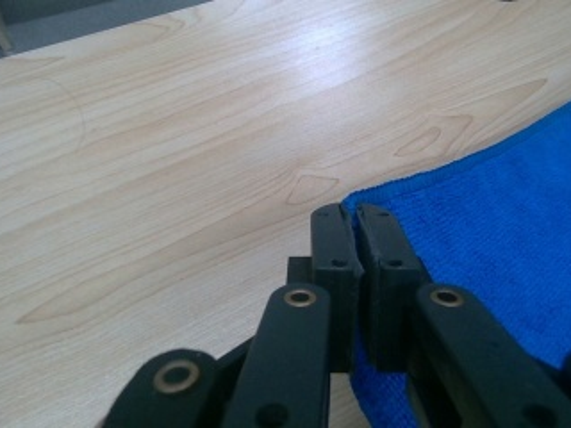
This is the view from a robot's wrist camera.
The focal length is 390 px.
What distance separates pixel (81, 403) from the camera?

It's about 15.0 cm away.

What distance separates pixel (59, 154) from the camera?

It's about 21.5 cm away.

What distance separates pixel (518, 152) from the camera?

It's about 21.3 cm away.

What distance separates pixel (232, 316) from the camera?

It's about 16.7 cm away.

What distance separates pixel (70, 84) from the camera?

It's about 24.4 cm away.

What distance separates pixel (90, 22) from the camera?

It's about 124.7 cm away.

